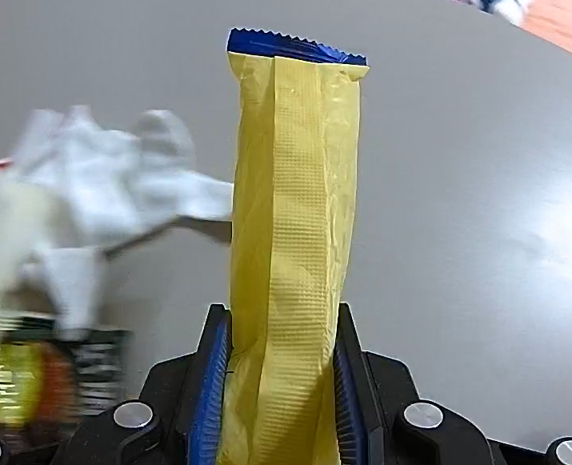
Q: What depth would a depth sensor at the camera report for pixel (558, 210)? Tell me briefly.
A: Roughly 247 mm from the viewpoint.
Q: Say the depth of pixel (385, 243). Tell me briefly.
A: Close to 234 mm.
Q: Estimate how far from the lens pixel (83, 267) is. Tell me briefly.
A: Maybe 193 mm.
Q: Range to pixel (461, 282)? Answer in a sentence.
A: It's 226 mm away.
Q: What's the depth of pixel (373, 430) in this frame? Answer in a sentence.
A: It's about 79 mm away.
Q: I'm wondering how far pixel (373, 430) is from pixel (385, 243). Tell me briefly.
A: Around 161 mm, point to point.
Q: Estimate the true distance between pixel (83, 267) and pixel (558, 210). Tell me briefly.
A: Around 244 mm, point to point.
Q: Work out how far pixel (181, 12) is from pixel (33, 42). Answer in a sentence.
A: That's roughly 108 mm.
